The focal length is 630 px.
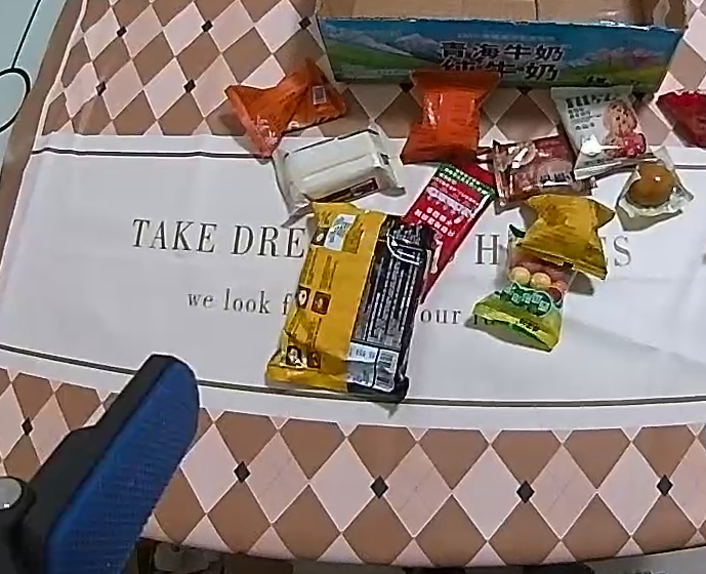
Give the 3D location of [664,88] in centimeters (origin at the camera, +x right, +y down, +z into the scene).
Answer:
(31.6, -19.7, 56.2)

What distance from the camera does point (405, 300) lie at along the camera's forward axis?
20.13 inches

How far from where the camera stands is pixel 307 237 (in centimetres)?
57.8

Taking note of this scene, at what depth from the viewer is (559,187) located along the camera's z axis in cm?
54.6

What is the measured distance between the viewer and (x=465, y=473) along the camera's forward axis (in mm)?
501

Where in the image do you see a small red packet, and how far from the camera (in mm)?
(691, 116), 529 mm

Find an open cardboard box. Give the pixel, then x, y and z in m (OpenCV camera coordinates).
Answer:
(501, 52), at (0.131, -0.209, 0.525)

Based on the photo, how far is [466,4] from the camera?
61.2 centimetres

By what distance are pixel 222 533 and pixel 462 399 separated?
0.241m

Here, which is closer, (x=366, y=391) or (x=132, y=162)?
(x=366, y=391)

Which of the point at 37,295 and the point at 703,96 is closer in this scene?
the point at 703,96

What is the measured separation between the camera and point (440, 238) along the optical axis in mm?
551

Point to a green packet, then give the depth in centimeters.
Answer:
(524, 311), 50.5 centimeters

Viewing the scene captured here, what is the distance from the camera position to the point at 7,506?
0.259 feet

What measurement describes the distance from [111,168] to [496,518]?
507 millimetres

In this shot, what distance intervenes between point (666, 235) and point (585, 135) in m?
0.120

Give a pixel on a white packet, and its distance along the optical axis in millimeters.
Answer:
(337,170), 562 millimeters

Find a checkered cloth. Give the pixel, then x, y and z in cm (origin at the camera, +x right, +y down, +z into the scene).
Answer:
[122,32], at (-29.2, -29.4, 68.8)

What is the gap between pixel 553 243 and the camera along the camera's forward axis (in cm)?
49.2

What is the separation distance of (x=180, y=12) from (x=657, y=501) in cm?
71.6

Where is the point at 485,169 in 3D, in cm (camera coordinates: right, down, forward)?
(12.2, -10.8, 56.5)
